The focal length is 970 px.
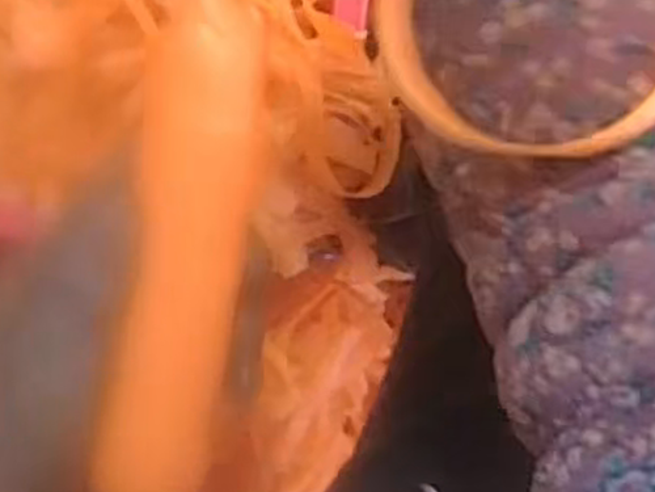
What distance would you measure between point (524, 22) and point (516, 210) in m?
0.051

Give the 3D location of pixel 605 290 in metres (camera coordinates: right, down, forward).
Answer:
(0.073, 0.012, 0.261)

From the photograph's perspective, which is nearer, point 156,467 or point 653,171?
point 653,171

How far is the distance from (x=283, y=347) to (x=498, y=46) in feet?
1.331

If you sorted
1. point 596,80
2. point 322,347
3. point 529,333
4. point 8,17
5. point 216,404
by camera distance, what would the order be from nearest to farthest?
point 596,80, point 529,333, point 216,404, point 8,17, point 322,347

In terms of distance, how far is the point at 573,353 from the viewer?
0.896 ft

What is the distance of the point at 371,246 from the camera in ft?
2.194

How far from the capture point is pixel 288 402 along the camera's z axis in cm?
64.2

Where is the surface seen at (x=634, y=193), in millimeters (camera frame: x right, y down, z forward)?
(79, -13, 261)

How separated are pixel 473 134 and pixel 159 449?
5.38 inches

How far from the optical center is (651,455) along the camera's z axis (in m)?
0.261

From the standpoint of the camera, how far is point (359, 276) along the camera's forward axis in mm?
669

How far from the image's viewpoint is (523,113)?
0.269 metres

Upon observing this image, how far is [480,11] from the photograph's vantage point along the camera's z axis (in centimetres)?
27.2

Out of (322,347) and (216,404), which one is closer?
(216,404)

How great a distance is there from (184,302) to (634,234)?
126 mm

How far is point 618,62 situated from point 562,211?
1.62 inches

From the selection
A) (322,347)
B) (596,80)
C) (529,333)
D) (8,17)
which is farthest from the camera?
(322,347)

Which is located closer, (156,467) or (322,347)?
(156,467)

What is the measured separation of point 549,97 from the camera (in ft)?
0.867

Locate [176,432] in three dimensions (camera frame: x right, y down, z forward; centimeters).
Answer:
(-4.8, 5.9, 30.5)

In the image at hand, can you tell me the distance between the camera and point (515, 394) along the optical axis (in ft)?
0.975

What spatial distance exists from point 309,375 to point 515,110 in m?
0.406
